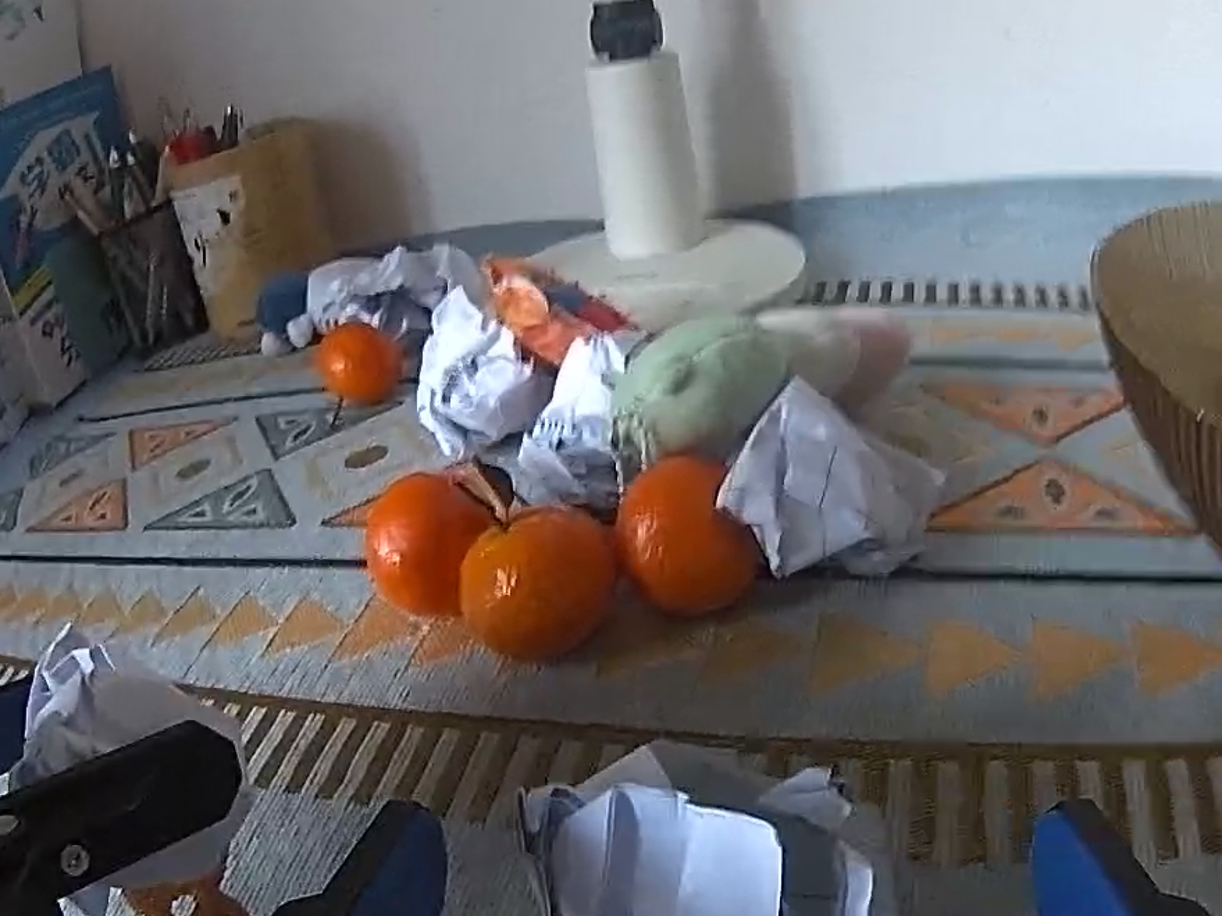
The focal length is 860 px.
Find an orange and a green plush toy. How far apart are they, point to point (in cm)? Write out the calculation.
Orange: pixel (688, 552), depth ≈ 20.2 cm
Green plush toy: pixel (695, 389), depth ≈ 20.6 cm
Gap in the image plane ≈ 4.0 cm
Depth gap = 20.6 - 20.2 = 0.4 cm
Straight-line distance = √(gap in the image plane² + depth gap²) = √(4.0² + 0.4²) = 4.0 cm
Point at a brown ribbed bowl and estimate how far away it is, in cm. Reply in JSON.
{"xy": [1221, 300], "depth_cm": 25.9}
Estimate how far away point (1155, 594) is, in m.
0.211
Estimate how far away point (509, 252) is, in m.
0.461
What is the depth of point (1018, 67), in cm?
37.3
